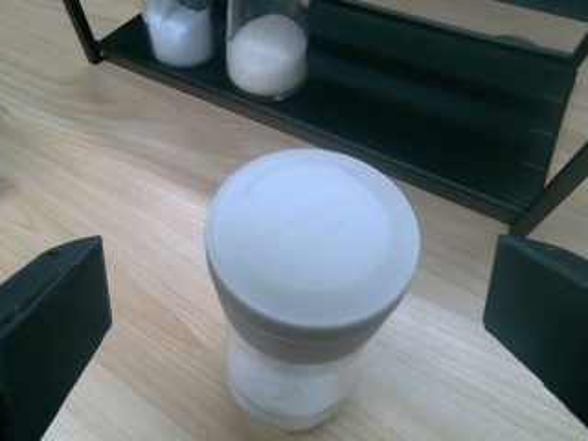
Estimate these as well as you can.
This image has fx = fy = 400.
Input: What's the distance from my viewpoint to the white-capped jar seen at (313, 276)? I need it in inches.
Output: 4 inches.
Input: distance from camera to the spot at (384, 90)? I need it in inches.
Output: 13 inches.
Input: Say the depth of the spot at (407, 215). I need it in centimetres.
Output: 11 centimetres.
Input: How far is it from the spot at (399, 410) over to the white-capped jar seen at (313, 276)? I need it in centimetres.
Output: 14 centimetres.
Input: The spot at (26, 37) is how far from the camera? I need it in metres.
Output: 0.38 metres.
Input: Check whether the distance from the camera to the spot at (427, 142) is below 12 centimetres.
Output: No.
